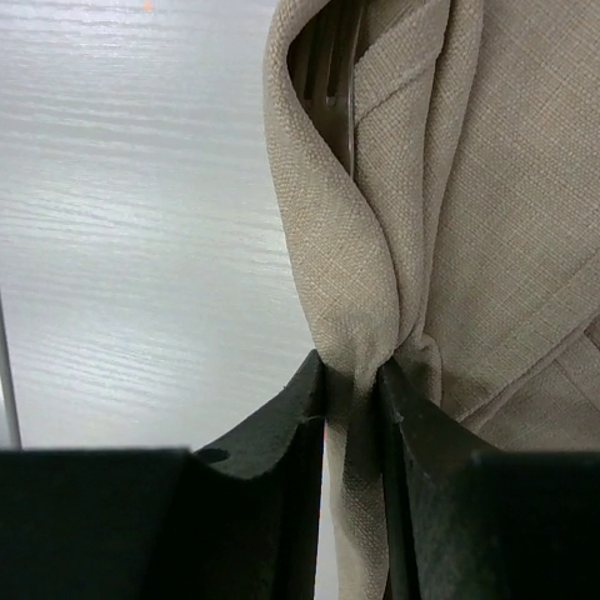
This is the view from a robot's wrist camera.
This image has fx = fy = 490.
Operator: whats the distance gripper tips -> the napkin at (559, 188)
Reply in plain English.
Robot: 0.077 metres, roughly.
